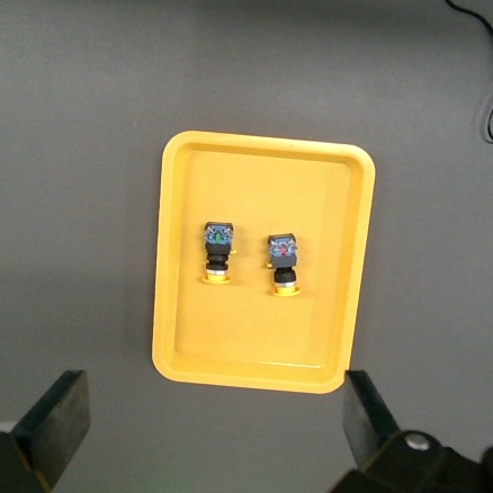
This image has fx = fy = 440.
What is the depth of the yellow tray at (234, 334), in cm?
58.5
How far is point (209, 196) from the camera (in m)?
0.577
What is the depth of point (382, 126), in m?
0.558
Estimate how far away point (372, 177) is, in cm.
54.1
